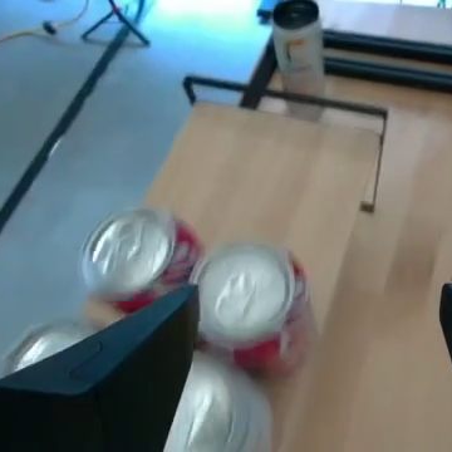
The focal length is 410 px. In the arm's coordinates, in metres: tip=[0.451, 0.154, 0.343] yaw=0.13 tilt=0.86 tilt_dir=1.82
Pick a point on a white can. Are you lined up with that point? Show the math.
White can: pixel (296, 18)
Going straight down, the gripper lands at: (339, 413)
Error right in the image ≈ -0.013 m
Error up in the image ≈ 0.391 m
Image right, in the arm's axes = (cos(yaw), sin(yaw)) = (cos(0.13), sin(0.13)) = (0.992, 0.130)
Image up, in the arm's axes = (-sin(yaw), cos(yaw)) = (-0.130, 0.992)
Move = error right · image right + error up · image up = -0.013 · (0.992, 0.130) + 0.391 · (-0.130, 0.992) = (-0.064, 0.386) m
New position = tip + move = (0.451, 0.154) + (-0.064, 0.386) = (0.387, 0.540) m
Length of the move = √((-0.064)² + 0.386²) = 0.391 m
Lined up (within 0.02 m)? 0.391 ≥ 0.02, so no
